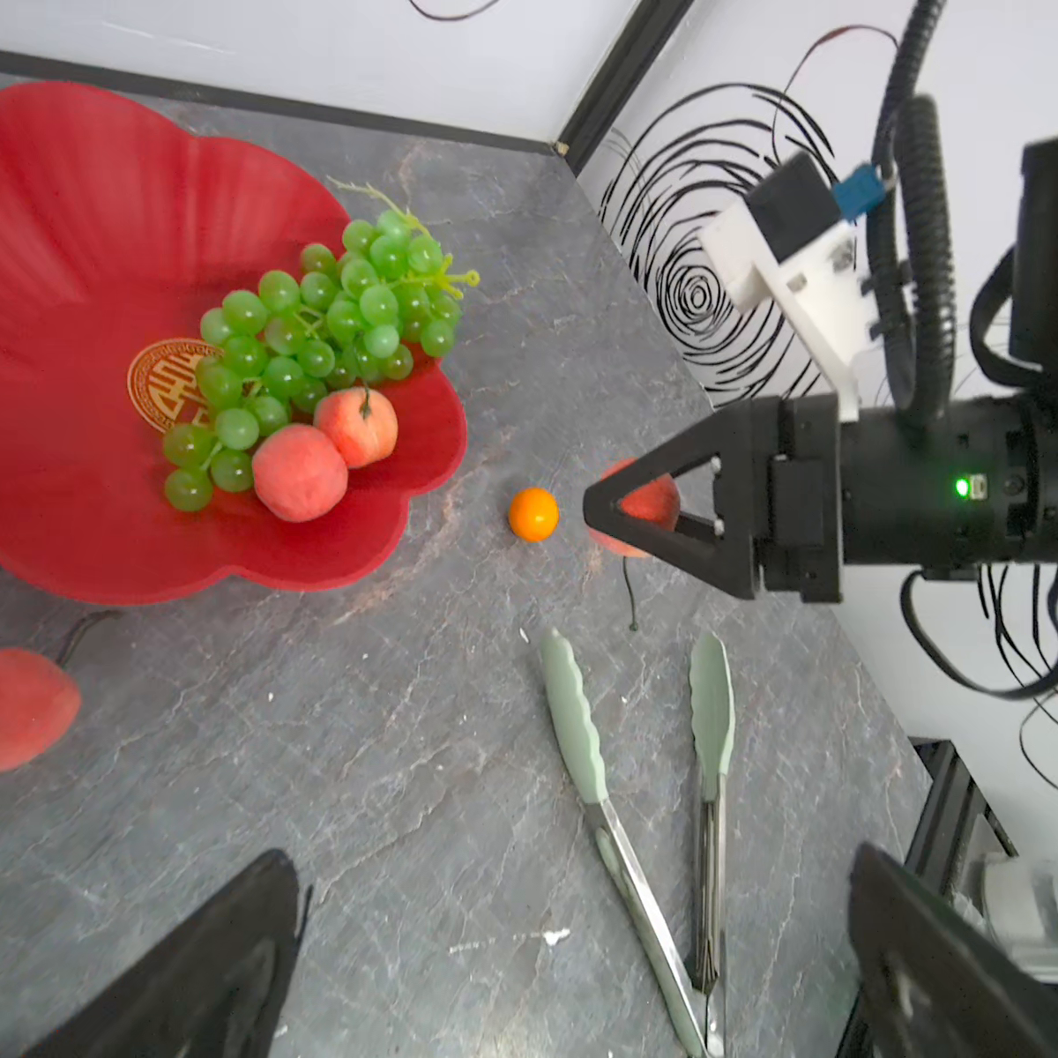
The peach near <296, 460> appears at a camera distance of 11 inches.
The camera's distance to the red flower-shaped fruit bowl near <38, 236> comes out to 11 inches.
